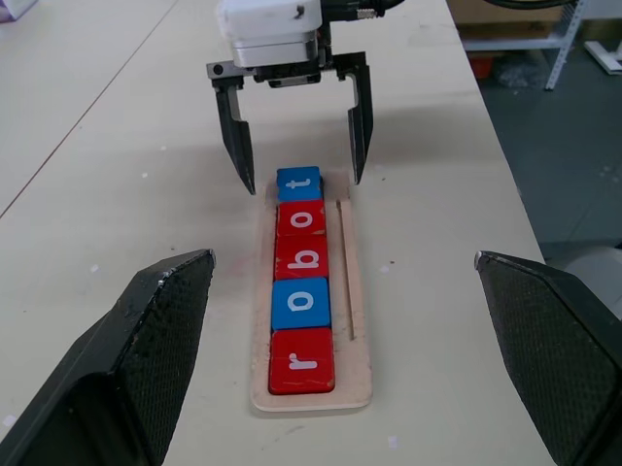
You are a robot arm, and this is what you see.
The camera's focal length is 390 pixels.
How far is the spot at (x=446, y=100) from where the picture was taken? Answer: Close to 13 in.
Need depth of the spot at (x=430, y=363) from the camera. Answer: Its depth is about 7 in.
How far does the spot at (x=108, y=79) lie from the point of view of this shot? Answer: The depth is 16 in.
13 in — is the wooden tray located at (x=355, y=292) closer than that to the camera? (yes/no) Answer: yes
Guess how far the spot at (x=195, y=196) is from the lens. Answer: 11 in.
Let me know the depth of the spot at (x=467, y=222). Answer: I'd estimate 10 in.
